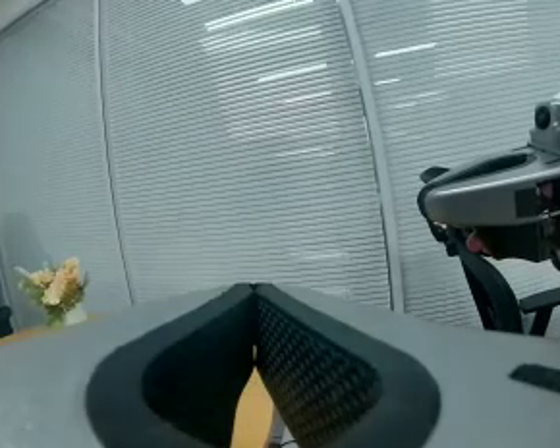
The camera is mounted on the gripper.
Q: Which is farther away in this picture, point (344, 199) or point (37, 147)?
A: point (37, 147)
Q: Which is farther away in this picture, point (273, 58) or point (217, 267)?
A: point (217, 267)
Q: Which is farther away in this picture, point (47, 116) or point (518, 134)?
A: point (47, 116)
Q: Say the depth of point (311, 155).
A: 0.998 m
